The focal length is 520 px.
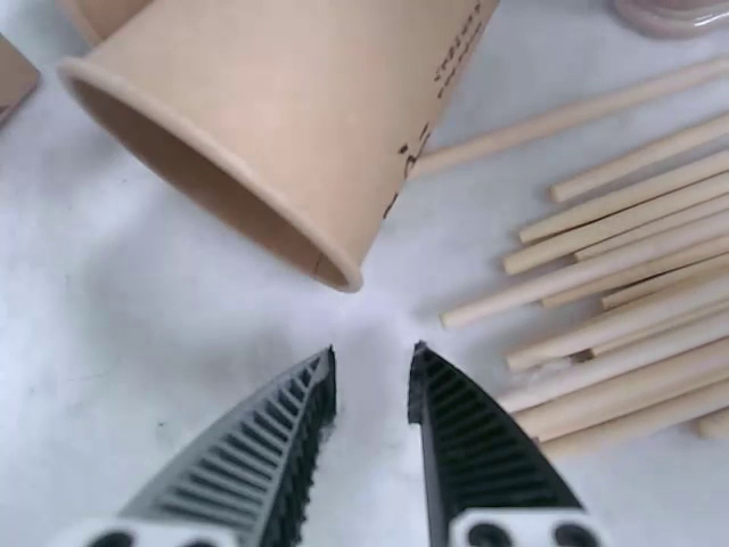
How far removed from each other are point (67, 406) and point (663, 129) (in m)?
0.175

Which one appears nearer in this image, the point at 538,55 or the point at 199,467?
the point at 199,467

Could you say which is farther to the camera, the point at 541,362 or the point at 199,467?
the point at 541,362

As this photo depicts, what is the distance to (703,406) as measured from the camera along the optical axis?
11.8 centimetres

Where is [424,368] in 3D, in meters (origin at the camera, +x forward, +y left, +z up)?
(0.118, -0.016, -0.023)

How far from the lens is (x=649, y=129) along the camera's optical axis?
136 mm

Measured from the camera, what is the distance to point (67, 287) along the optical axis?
0.145m

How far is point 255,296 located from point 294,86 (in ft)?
0.239

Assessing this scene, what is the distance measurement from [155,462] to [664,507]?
12.7 centimetres

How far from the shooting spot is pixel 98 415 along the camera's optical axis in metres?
0.140

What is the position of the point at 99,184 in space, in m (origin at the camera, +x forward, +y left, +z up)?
(0.148, 0.072, 0.024)

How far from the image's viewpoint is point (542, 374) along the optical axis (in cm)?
12.9

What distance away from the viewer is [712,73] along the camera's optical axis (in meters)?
0.134

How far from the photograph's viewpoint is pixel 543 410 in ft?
0.392

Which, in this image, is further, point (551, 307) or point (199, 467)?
point (551, 307)

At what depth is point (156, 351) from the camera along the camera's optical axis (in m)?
0.140

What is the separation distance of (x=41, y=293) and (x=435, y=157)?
0.115 meters

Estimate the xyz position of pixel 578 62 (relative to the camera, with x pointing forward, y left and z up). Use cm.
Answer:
(14.1, -6.1, 5.6)

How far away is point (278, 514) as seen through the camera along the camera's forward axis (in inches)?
3.38

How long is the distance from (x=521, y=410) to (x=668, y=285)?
0.047 m

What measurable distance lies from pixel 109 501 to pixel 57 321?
0.051 metres
